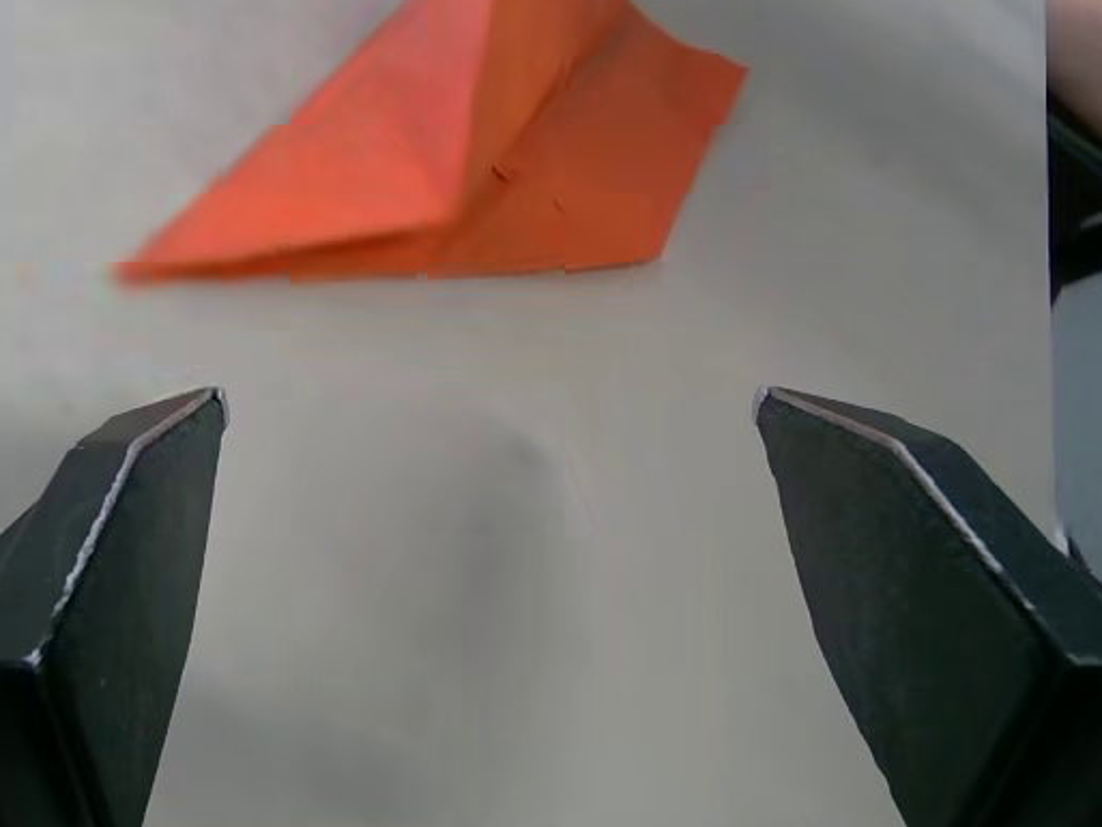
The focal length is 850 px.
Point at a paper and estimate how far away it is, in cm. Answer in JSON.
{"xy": [520, 127], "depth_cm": 18.2}
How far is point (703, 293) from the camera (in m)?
0.182
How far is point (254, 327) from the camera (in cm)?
13.9
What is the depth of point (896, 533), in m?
0.072
